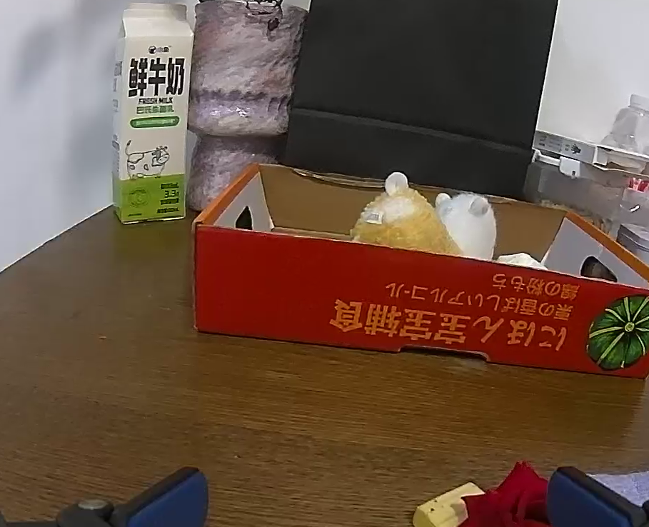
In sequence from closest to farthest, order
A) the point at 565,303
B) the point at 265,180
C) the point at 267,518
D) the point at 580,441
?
1. the point at 267,518
2. the point at 580,441
3. the point at 565,303
4. the point at 265,180

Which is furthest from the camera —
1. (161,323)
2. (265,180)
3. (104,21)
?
(104,21)

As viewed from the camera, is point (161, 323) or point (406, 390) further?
point (161, 323)

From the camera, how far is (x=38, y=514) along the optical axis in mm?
178

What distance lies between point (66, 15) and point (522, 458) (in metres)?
0.769

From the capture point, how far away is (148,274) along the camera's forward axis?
1.379ft

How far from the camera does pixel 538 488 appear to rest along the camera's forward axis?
0.559 feet

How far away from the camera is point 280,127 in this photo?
561 millimetres

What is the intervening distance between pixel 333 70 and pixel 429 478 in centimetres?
43.2

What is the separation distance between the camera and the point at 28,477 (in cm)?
19.7

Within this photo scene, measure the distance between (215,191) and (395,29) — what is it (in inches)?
10.16

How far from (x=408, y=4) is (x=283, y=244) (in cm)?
34.2

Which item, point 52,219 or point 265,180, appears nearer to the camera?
point 265,180

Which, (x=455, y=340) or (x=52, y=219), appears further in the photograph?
(x=52, y=219)

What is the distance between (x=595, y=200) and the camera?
1.769 ft

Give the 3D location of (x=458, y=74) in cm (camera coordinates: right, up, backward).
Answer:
(13.3, 19.9, -51.7)

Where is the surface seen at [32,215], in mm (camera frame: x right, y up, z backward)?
(-455, 89, -742)

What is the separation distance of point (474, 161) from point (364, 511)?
0.419 m

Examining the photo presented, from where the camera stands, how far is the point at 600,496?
0.324 ft

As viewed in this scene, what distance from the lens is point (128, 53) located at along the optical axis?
0.481 m

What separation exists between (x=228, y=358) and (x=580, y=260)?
0.345 m

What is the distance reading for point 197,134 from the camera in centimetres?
58.0

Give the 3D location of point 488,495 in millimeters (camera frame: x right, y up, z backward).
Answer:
(60, -84, -176)
